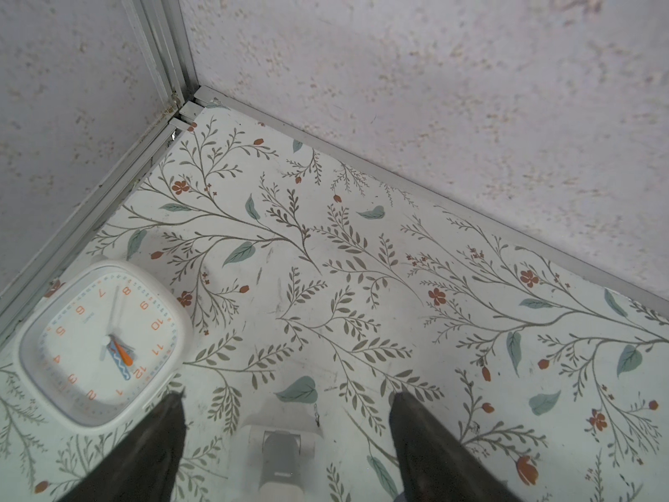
<question>Guess how far the surface at [81, 254] is from the lens.
[1] 5.6 cm
[2] 42.3 cm
[3] 21.6 cm
[4] 11.0 cm</question>
<answer>3</answer>
<question>What is the distance between the surface at [438, 29] and the surface at [81, 254], measured point to point?
[1] 16.7 cm
[2] 32.6 cm
[3] 63.6 cm</question>
<answer>2</answer>
<question>Estimate how far from the lens the surface at [306, 226] is.
[1] 50.1 cm
[2] 26.4 cm</question>
<answer>2</answer>
<question>Determine whether the surface at [529, 277] is positioned farther from the camera than the surface at [438, 29].
[1] No
[2] Yes</question>
<answer>2</answer>
<question>In the actual world, the surface at [529, 277] is how far from the surface at [306, 226]?
[1] 41.8 cm
[2] 20.9 cm</question>
<answer>2</answer>
